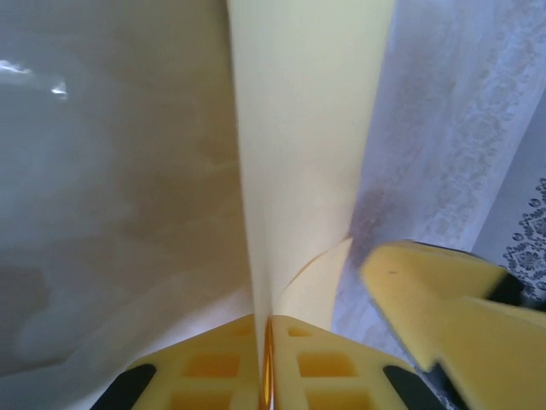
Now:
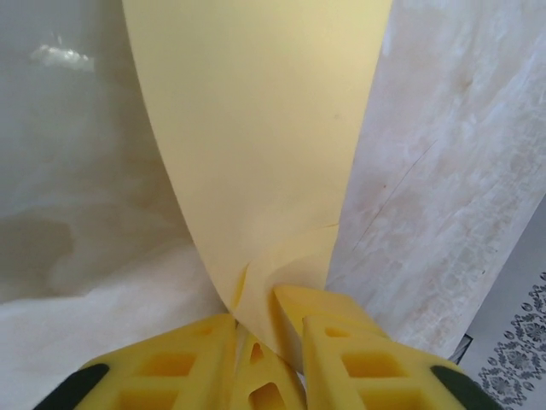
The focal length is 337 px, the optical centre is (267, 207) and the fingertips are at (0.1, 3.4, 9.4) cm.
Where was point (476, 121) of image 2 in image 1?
[456, 123]
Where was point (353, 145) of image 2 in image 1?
[361, 152]
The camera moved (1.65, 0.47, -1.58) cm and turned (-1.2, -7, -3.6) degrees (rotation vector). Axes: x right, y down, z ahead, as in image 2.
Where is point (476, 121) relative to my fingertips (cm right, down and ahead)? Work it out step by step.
Match in image 1: (456, 123)
Lens distortion: small
With the camera's turn undone = (456, 123) rotated by (1.2, 7, 3.6) degrees = (521, 123)
Parallax in x = 521 - 476 = 45 px
Pixels from centre = 521 - 267 = 254 px
Depth = (focal length * move right - pixels from centre * move ahead) / parallax = (337 * 1.65 - 254 * (-1.58)) / 45 = (556.05 - (-401.32)) / 45 = 957.37 / 45 = 21.3 cm
Right of the camera ~ 13.4 cm
Down from the camera ~ -5.5 cm
Offset = (right, down, depth) - fingertips = (13.4, -5.5, 21.3) - (0.1, 3.4, 9.4) = (13.3, -8.9, 11.9) cm
Between the fingers? no
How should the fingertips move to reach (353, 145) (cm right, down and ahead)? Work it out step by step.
Match in image 1: (361, 152)
Lens distortion: small
With the camera's turn undone = (361, 152) rotated by (1.2, 7, 3.6) degrees = (411, 150)
Parallax in x = 411 - 353 = 58 px
Pixels from centre = 411 - 267 = 144 px
Depth = (focal length * move right - pixels from centre * move ahead) / parallax = (337 * 1.65 - 144 * (-1.58)) / 58 = (556.05 - (-227.52)) / 58 = 783.57 / 58 = 13.5 cm
Right of the camera = (x - centre x) * depth / focal length = (353 - 267) * 13.5 / 337 = 3.4 cm
Down from the camera = (y - centre y) * depth / focal length = (145 - 207) * 13.5 / 337 = -2.5 cm
Offset = (right, down, depth) - fingertips = (3.4, -2.5, 13.5) - (0.1, 3.4, 9.4) = (3.3, -5.9, 4.1) cm
Between the fingers? no
